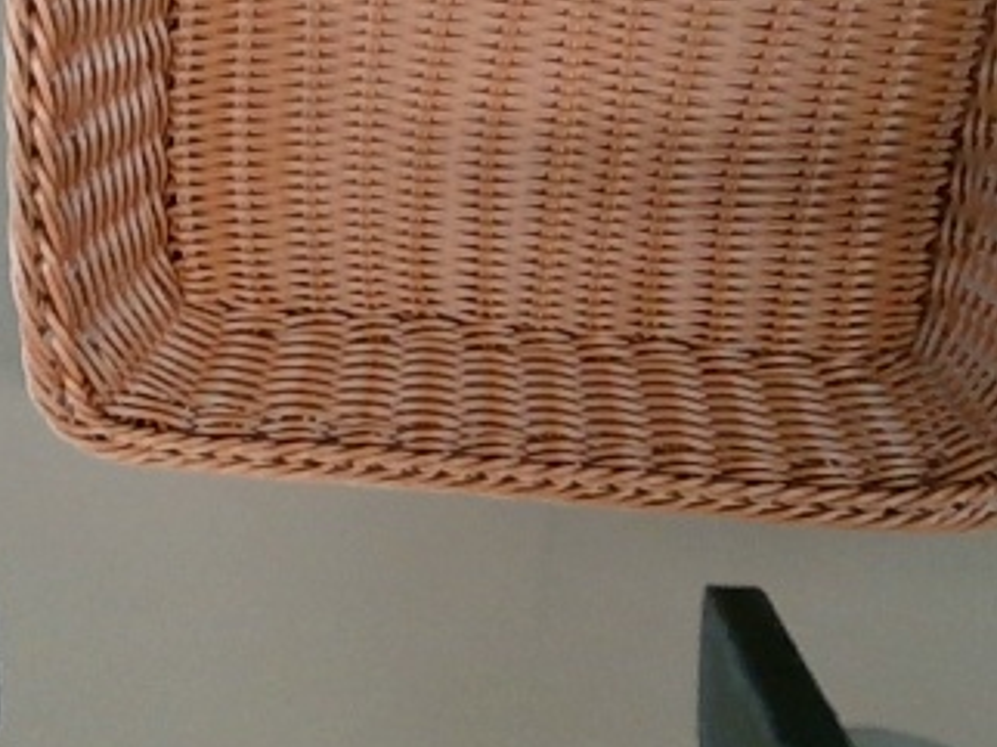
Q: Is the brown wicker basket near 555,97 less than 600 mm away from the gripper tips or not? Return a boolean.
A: True
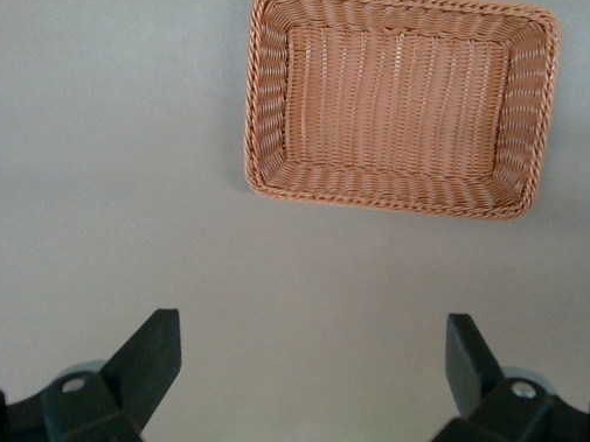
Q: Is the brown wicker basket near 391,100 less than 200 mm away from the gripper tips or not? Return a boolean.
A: False
